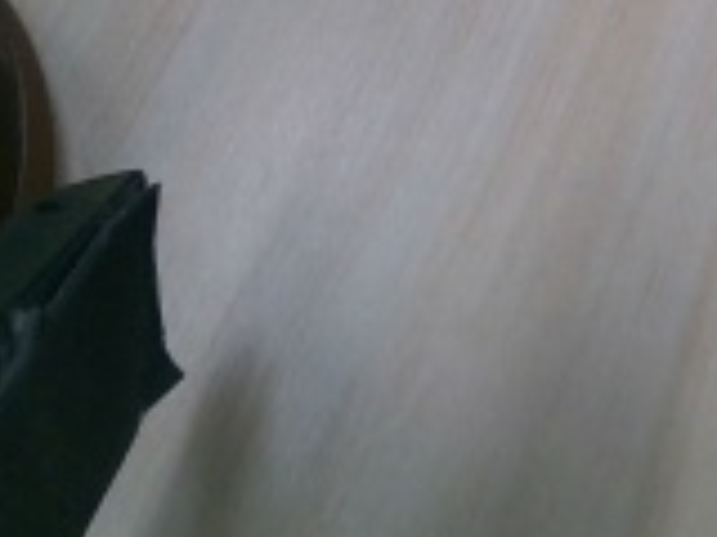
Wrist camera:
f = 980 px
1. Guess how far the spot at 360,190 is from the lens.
That's 14 centimeters.
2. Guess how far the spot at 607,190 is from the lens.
That's 14 centimeters.
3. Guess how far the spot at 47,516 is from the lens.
That's 8 centimeters.
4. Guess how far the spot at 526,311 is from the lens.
That's 13 centimeters.
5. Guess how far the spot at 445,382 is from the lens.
That's 13 centimeters.
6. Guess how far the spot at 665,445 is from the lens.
That's 13 centimeters.
